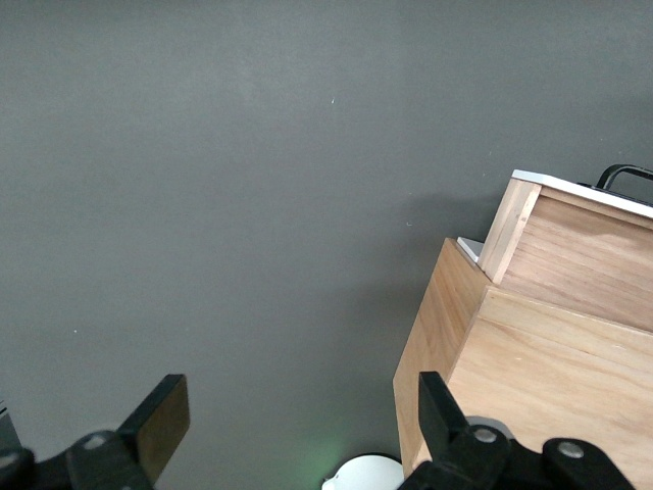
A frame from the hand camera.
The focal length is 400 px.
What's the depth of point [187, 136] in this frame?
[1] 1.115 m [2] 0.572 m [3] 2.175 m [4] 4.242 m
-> [2]
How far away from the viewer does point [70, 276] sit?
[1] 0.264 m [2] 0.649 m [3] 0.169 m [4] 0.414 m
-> [2]
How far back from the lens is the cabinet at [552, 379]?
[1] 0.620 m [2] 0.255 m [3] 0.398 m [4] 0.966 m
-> [3]
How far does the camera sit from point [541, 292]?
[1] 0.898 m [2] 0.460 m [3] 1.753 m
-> [2]
